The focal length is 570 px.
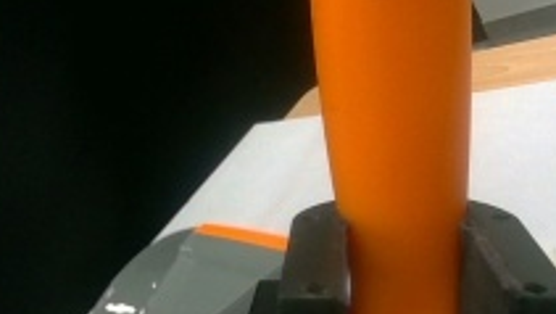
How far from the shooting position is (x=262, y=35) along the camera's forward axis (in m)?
1.122

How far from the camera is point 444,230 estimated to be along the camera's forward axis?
9.1 cm

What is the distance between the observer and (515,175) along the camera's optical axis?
33.1 cm

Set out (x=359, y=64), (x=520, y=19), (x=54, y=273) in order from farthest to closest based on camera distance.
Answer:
(x=520, y=19) > (x=54, y=273) > (x=359, y=64)

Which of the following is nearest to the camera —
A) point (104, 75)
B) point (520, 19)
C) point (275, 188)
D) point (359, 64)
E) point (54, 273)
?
point (359, 64)

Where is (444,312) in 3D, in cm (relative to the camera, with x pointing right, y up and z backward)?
(2.9, -2.7, -9.5)

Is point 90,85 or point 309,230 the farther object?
point 90,85

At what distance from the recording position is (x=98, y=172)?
904mm

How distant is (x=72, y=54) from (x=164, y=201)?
0.259 metres

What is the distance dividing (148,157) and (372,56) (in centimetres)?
89.9

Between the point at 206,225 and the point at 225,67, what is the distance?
57.5 centimetres

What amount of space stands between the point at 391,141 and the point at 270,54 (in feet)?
3.489

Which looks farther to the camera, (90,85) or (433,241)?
(90,85)

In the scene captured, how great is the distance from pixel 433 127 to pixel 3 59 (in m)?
0.863

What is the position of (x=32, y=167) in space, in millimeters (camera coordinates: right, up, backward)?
(-338, -18, -848)

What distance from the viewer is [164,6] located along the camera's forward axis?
3.273 ft

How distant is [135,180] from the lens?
94.1 cm

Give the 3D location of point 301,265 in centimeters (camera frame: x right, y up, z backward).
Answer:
(0.4, -1.6, -8.3)

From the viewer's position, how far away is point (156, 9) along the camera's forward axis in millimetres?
988

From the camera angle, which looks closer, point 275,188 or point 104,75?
point 275,188

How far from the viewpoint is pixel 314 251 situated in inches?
3.43

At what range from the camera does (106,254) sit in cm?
89.9

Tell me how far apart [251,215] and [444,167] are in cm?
42.0
